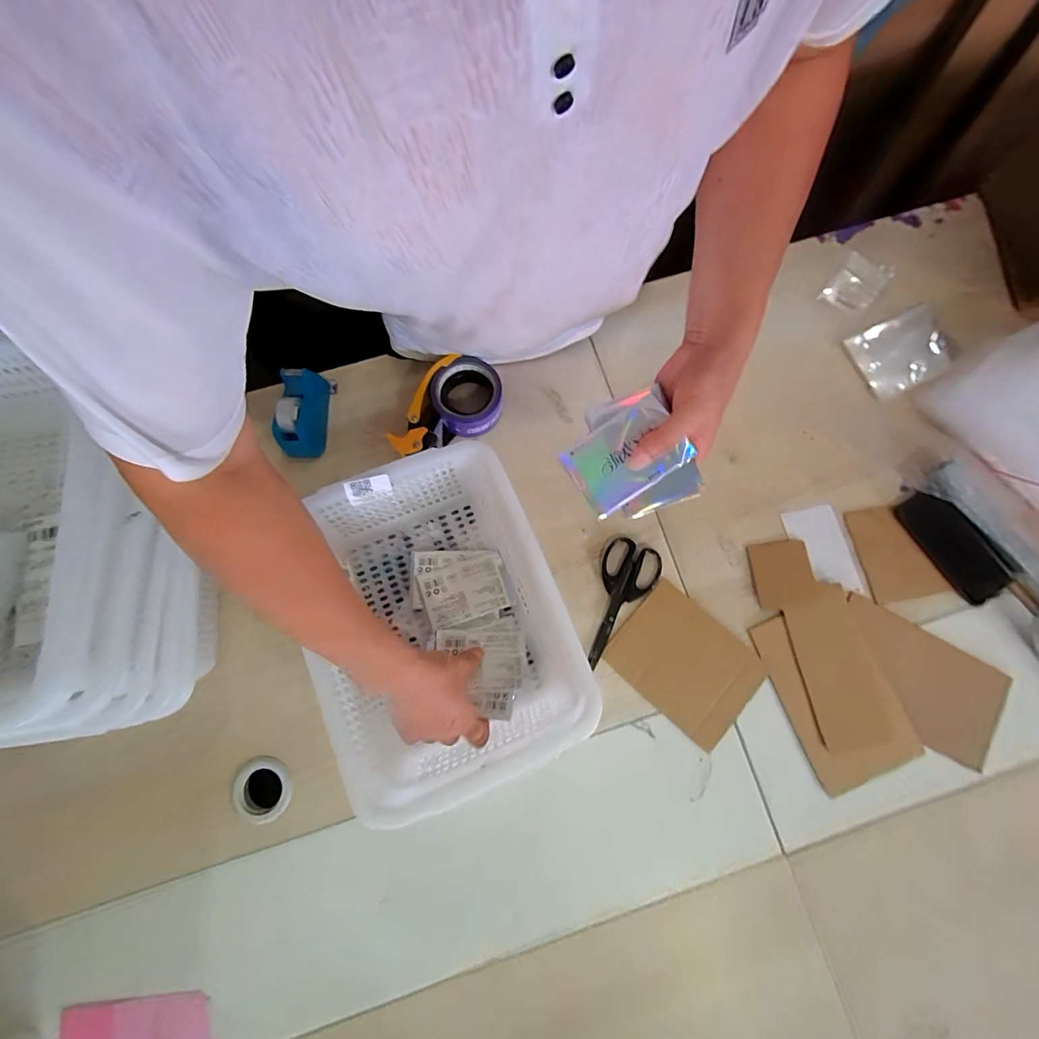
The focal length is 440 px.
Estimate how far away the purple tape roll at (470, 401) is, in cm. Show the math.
Edge pixels: (465, 355), (465, 438)
Physical size parallel to the image plane ≈ 11.6 cm
Apparent size = 438 − 355 = 83 px
Distance = focal length × physical size / apparent size = 440 × 11.6 / 83 = 61.5 cm
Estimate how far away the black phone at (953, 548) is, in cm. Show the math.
Edge pixels: (912, 493), (997, 596)
Physical size parallel to the image plane ≈ 18.6 cm
Apparent size = √((997 − 912)² + (596 − 493)²) = 134 px
Distance = focal length × physical size / apparent size = 440 × 18.6 / 134 = 61.1 cm
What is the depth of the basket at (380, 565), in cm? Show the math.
Edge pixels: (372, 473), (490, 789)
Physical size parallel to the image plane ≈ 40.1 cm
Apparent size = √((490 − 372)² + (789 − 473)²) = 337 px
Distance = focal length × physical size / apparent size = 440 × 40.1 / 337 = 52.4 cm
